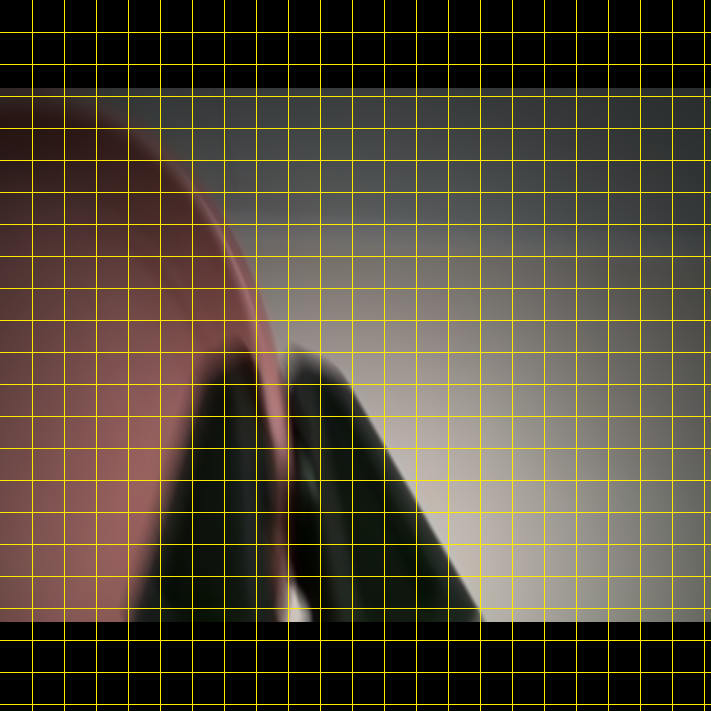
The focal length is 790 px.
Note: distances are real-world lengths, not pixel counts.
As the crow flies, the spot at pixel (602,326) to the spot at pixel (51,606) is 0.527 metres.
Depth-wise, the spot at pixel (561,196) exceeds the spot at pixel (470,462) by 0.218 metres.
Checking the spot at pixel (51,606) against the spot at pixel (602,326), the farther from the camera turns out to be the spot at pixel (602,326).
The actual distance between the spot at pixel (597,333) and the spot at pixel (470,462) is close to 0.164 metres.
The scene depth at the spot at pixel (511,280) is 0.674 metres.
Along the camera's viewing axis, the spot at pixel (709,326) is 0.596 metres out.
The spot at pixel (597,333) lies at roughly 0.601 metres from the camera.
